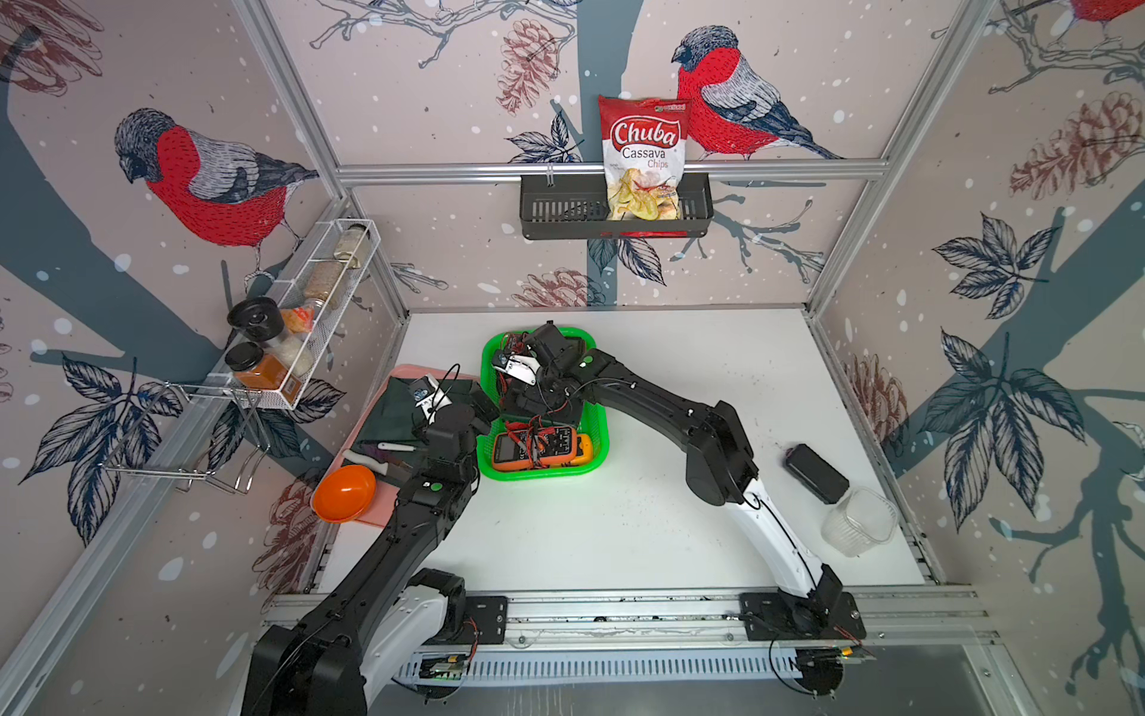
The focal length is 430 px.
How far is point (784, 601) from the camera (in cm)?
67.8
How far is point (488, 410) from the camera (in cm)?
76.5
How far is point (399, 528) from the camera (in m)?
0.535
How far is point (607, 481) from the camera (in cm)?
91.6
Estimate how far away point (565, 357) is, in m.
0.741
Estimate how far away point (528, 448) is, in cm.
86.1
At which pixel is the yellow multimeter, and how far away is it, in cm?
(584, 456), 89.6 cm
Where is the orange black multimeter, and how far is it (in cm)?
(539, 446), 86.4 cm
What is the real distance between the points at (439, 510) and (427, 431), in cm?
18.9
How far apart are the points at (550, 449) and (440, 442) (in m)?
0.298
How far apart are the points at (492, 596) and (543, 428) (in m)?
0.313
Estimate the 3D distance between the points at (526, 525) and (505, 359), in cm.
33.5
